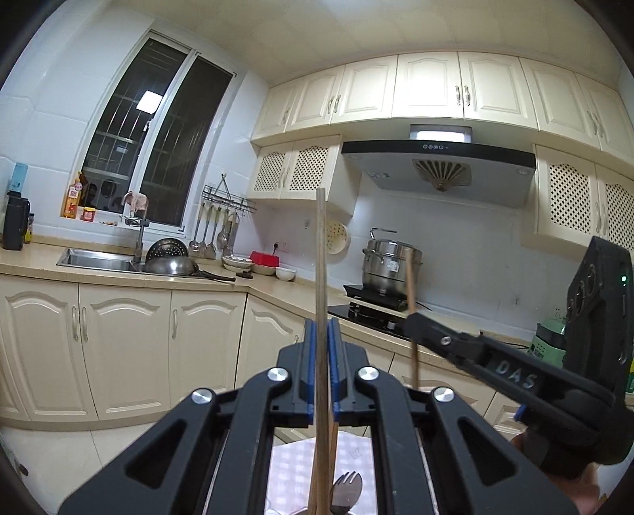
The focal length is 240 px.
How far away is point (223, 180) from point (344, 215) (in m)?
0.889

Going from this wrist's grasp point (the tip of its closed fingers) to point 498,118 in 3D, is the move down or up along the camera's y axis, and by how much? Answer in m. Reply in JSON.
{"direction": "up", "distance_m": 0.679}

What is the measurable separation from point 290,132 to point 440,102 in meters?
0.945

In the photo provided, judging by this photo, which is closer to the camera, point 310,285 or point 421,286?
point 421,286

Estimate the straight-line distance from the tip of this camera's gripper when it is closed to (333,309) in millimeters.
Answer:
979

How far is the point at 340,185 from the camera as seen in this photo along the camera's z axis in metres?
1.390

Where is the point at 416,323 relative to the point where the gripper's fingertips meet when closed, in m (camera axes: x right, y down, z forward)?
(0.065, 0.004, 0.022)

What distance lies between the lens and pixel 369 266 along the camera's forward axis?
1.099m

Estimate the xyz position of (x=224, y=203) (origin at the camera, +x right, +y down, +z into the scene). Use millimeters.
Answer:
(-677, -440, 1617)

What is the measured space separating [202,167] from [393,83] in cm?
132.9

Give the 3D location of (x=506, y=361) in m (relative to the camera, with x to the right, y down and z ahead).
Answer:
(0.074, 0.038, 0.070)

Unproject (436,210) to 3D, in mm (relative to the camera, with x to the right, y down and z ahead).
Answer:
(675, -315, 1280)

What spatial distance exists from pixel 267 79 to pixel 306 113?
28.20 inches

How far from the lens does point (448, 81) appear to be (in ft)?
2.730

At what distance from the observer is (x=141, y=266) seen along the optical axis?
1.000m

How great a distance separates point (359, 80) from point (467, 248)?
1.157 m

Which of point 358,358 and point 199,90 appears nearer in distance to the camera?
point 358,358

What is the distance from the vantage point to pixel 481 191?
102.4 centimetres

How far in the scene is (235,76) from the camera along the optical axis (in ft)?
4.616

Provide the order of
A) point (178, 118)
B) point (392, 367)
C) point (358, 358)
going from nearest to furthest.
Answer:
point (358, 358)
point (392, 367)
point (178, 118)

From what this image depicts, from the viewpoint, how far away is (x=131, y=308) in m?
0.747

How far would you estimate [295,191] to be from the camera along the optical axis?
57.79 inches

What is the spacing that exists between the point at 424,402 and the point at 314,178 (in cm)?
144.1

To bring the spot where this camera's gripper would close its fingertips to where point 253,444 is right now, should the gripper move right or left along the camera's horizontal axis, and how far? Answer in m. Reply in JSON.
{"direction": "left", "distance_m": 0.017}

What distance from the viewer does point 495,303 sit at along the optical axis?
1043 mm

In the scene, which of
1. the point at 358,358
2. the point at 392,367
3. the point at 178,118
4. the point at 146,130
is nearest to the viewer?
the point at 358,358

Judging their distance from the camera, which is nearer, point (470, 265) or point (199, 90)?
point (470, 265)
